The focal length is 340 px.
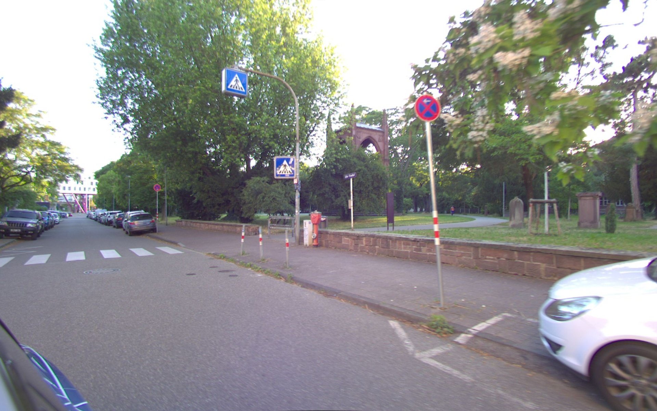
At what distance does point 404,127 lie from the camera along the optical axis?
5787mm

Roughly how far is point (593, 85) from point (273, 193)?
16247mm

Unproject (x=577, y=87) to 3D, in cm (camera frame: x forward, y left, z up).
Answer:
(308, -230, 103)

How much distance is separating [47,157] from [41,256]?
3203 cm

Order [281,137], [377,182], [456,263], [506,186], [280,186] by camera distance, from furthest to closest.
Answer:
[506,186] > [377,182] > [281,137] > [280,186] > [456,263]

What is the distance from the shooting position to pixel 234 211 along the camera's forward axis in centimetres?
2581

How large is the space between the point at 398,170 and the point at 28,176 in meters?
48.3

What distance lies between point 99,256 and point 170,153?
45.3ft

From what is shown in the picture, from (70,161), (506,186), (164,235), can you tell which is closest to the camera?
(164,235)

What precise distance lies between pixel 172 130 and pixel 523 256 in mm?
22345

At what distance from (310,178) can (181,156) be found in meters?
9.93

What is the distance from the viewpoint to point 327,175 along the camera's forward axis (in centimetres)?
2714

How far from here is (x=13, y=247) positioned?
16.6 metres

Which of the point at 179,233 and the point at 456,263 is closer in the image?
the point at 456,263

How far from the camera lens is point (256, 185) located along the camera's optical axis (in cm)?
2199

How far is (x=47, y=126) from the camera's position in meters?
37.7

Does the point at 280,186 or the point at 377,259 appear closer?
the point at 377,259

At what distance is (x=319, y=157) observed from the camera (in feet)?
91.8

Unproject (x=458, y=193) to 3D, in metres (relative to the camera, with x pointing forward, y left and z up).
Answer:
(77.90, -30.84, 2.41)

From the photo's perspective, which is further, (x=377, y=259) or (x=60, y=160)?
(x=60, y=160)

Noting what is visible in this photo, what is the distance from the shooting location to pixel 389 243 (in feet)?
31.6

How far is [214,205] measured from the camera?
23.7 meters

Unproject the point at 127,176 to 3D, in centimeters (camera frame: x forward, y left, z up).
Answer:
(5595, 3217, 444)
